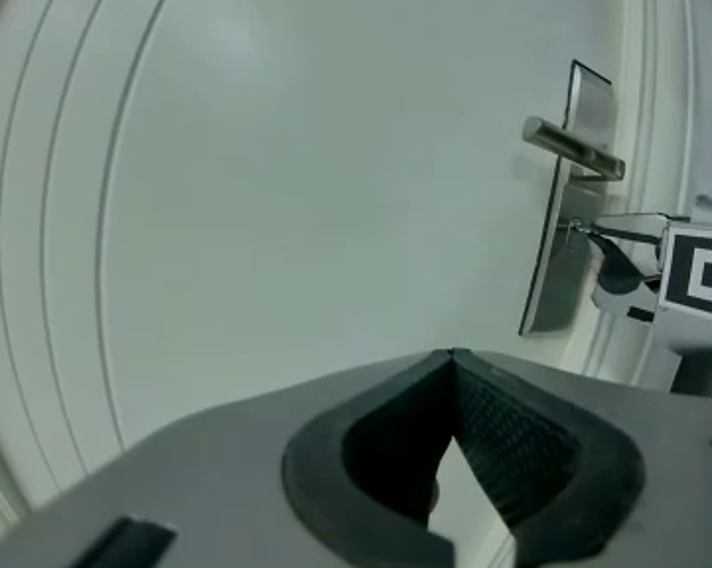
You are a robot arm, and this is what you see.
the lever handle seen at column 572, row 148 range from camera (inches) = 7.4
real distance the white door seen at column 243, row 144 to the metal lock plate seen at column 555, row 227 (inches) = 12.5
depth margin the point at column 563, row 210 over the point at column 405, row 73 (inches) = 1.6
depth to the metal lock plate seen at column 555, row 227 (inches) = 10.6
depth to the white door seen at column 243, row 144 (inches) = 9.2
distance from the lever handle seen at column 572, row 148 to the point at column 425, row 44 (inches) = 6.7
distance between the point at column 405, row 73 and the point at column 357, row 22 (inches) = 2.6
